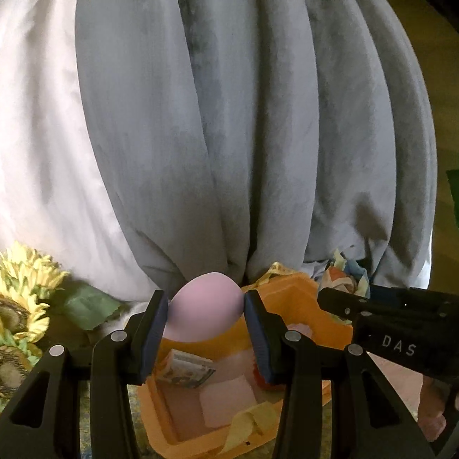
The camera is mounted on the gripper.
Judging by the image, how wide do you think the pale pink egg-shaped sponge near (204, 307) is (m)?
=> About 0.036 metres.
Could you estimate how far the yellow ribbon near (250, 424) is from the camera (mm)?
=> Roughly 125 millimetres.
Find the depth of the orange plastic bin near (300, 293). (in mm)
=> The depth is 336 millimetres.
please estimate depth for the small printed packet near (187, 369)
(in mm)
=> Its depth is about 262 millimetres.
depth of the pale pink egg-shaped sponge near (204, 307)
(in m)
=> Its depth is about 0.115 metres.
